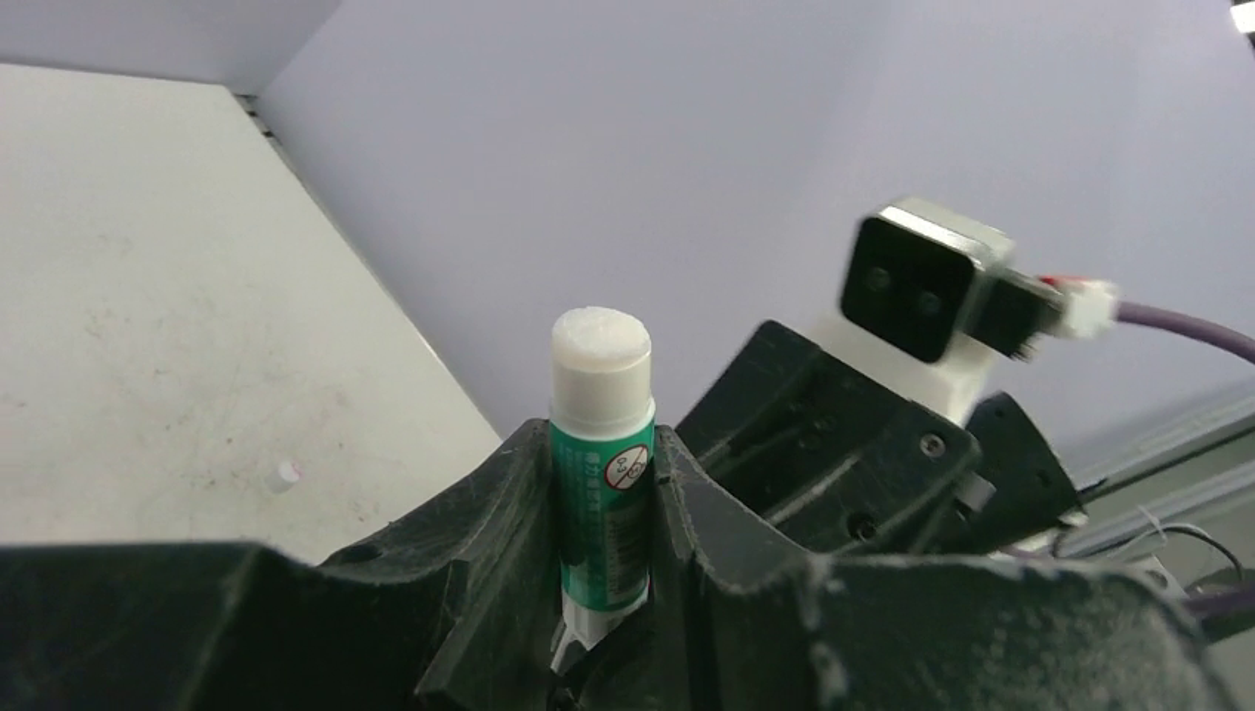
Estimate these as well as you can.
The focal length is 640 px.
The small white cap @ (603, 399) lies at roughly 11.1 cm from the camera.
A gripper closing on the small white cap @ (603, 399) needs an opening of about 1.7 cm.
